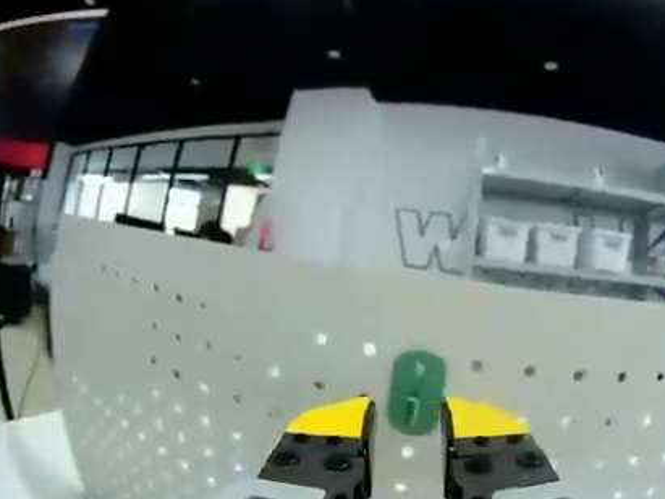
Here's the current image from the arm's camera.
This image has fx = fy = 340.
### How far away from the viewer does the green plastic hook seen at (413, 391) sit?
15.0 centimetres.

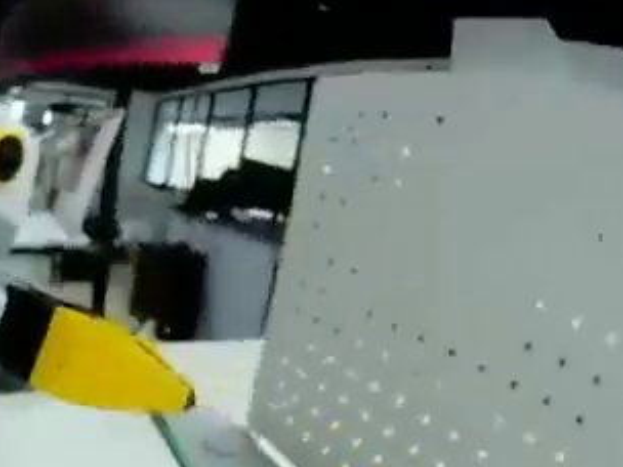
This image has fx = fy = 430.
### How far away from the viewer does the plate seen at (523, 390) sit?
23.9 centimetres.

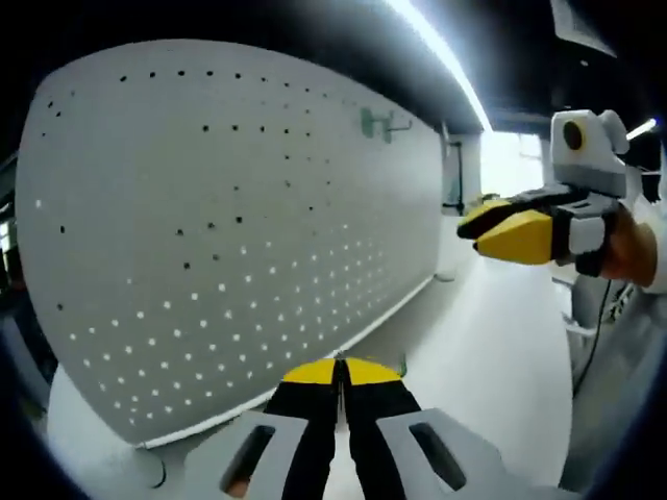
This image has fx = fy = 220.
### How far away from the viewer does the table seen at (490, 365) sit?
22.9 centimetres.

